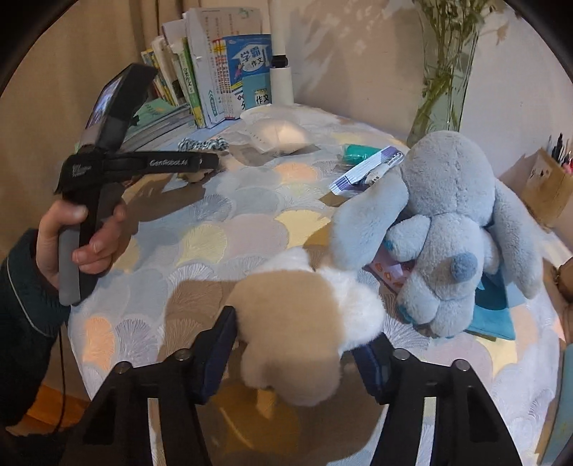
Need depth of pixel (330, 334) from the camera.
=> 3.6 inches
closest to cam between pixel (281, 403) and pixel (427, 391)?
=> pixel (427, 391)
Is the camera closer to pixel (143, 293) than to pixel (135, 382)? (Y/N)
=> N
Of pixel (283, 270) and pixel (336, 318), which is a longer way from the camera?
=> pixel (283, 270)
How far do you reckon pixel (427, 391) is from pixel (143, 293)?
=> 7.7 inches
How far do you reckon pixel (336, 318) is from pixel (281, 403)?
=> 2.4 inches
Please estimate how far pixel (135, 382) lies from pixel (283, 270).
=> 3.6 inches
